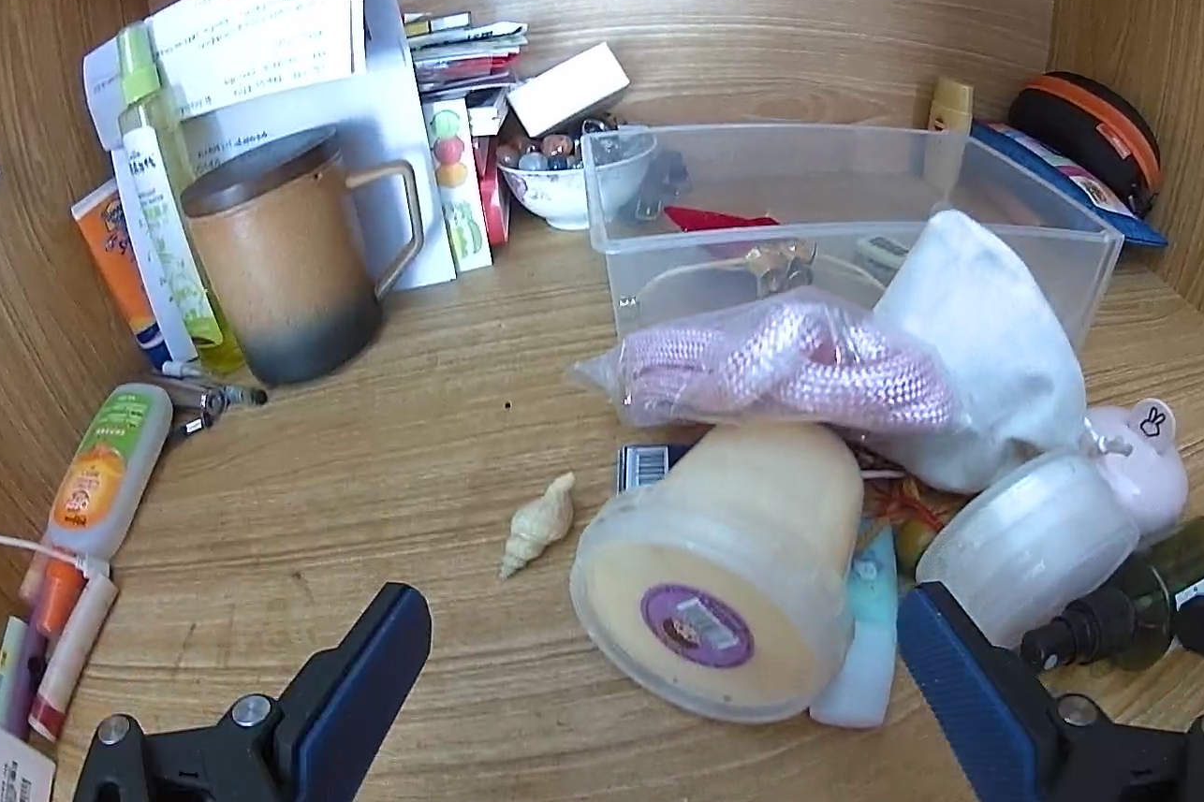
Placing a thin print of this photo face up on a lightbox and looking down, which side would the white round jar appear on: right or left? right
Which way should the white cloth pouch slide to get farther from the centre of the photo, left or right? right
